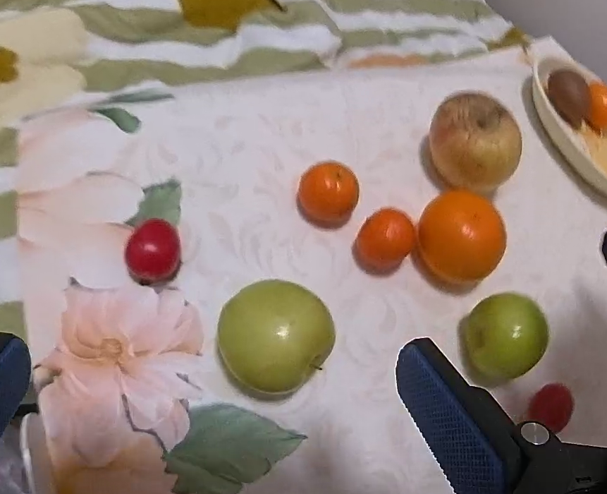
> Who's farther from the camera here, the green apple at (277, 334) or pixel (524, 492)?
The green apple at (277, 334), it's more distant.
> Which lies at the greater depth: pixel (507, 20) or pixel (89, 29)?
pixel (507, 20)
